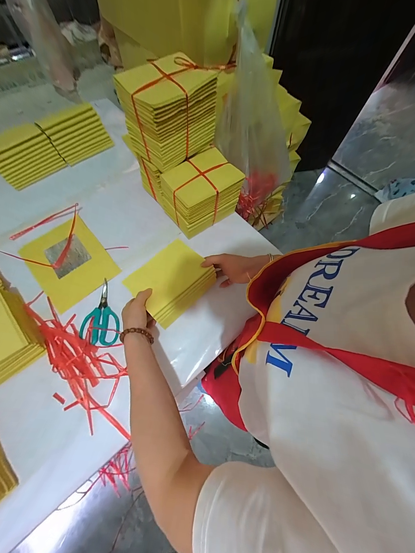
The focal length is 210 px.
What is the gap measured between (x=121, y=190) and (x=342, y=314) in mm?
678

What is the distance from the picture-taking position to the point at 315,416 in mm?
150

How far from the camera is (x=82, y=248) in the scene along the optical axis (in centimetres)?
53.4

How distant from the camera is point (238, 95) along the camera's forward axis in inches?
24.70

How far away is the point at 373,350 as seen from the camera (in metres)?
0.14

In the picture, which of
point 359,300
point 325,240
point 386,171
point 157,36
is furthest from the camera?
point 386,171

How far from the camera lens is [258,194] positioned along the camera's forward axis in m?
0.86

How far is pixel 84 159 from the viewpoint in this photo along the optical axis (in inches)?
26.20

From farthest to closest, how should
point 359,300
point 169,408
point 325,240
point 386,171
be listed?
1. point 386,171
2. point 325,240
3. point 169,408
4. point 359,300

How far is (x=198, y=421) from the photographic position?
3.769ft

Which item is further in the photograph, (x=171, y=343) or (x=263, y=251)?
(x=263, y=251)

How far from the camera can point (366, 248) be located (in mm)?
222

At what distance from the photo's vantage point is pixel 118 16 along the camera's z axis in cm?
57.5

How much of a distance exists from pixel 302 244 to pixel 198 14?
151.1 centimetres

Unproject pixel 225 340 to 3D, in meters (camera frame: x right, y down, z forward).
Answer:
(0.041, 0.144, 0.467)

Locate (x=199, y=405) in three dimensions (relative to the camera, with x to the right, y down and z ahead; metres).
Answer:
(-0.049, 0.741, 1.186)

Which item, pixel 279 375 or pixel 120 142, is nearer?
pixel 279 375

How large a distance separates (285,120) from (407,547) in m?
1.14

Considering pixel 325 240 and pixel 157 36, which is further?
pixel 325 240

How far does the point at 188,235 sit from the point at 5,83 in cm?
84.9

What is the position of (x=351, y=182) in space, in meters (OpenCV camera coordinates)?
(1.417, -0.925, 2.025)

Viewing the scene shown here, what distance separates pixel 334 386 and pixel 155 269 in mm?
365

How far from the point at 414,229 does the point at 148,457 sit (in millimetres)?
362
